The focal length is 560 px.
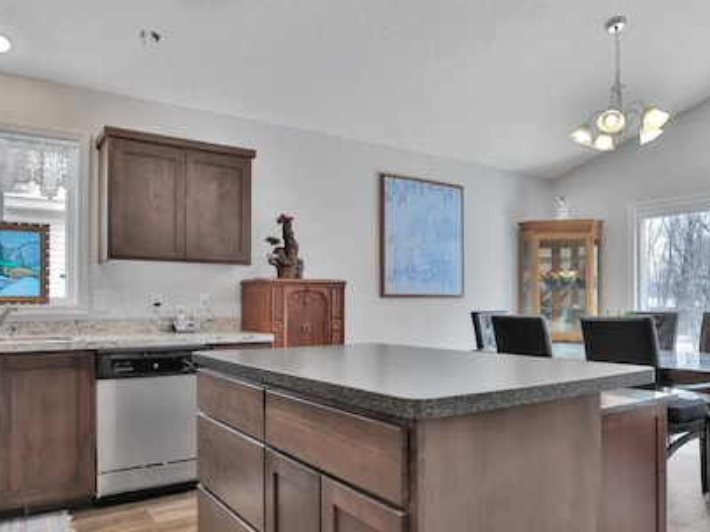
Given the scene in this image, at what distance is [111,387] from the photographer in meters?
3.09

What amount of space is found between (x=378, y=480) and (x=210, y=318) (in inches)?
120

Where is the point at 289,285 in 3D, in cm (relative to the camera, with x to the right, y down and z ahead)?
(-45, 14, 389)

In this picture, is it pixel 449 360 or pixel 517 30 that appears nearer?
pixel 449 360

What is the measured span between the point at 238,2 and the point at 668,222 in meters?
4.25

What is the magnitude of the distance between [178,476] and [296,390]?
2.17 meters

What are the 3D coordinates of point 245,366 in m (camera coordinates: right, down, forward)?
(-0.35, 0.32, 1.79)

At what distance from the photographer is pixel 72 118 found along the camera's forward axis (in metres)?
3.67

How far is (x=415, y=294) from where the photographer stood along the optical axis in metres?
5.16

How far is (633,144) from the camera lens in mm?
5579

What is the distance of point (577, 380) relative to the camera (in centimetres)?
132

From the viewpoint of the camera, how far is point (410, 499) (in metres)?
1.11

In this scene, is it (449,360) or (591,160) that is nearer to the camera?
(449,360)

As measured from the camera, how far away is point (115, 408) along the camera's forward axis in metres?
3.09

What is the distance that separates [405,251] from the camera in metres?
5.12

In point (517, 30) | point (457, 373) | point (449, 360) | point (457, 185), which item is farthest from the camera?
point (457, 185)

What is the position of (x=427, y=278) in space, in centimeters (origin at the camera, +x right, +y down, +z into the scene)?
(68, 12, 527)

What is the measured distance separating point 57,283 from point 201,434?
1978 millimetres

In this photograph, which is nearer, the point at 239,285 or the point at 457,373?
the point at 457,373

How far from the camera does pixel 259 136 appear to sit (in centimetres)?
438

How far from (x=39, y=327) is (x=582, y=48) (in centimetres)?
400

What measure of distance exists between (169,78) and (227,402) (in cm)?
254

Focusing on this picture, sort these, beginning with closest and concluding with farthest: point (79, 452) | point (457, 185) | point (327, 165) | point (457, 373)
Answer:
point (457, 373), point (79, 452), point (327, 165), point (457, 185)
